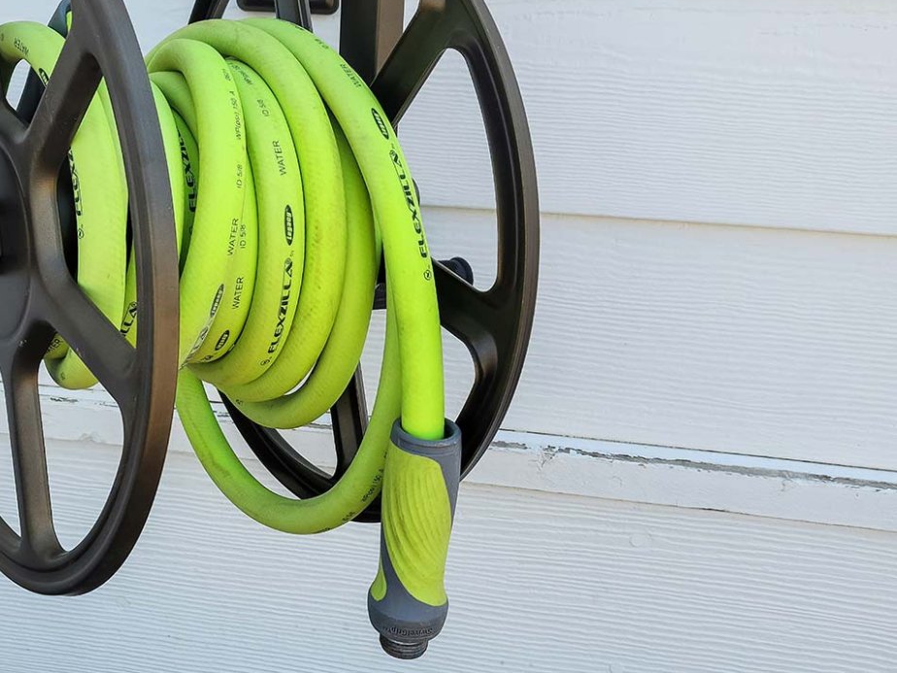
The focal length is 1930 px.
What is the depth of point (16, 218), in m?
1.019
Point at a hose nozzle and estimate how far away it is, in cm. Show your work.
Location: (415, 540)
Edges: (400, 659), (447, 421)
Size in pixels = √((447 − 400)² + (659 − 421)²) = 243 px
Physical size ≈ 12.8 cm
Depth = focal length × physical size / size in pixels = 1930 × 12.8 / 243 = 101.7 cm
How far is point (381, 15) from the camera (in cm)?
122.3
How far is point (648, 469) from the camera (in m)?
1.438
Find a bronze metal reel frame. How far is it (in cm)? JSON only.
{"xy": [20, 161], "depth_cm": 101.3}
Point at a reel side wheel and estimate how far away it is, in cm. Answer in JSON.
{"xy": [38, 259], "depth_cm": 100.0}
